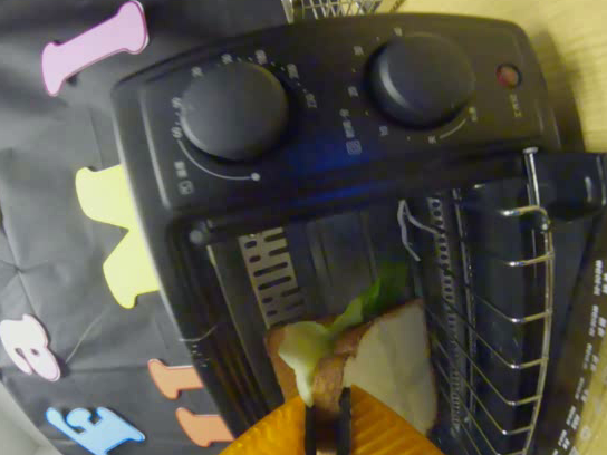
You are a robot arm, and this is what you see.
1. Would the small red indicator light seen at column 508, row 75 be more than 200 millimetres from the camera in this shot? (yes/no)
no
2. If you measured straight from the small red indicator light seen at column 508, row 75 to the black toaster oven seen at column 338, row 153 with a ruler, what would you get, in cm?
8.1 centimetres
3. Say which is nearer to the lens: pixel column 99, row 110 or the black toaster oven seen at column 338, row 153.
the black toaster oven seen at column 338, row 153
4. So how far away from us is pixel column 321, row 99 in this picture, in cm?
11.1 centimetres
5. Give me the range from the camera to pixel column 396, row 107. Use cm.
10.7 centimetres
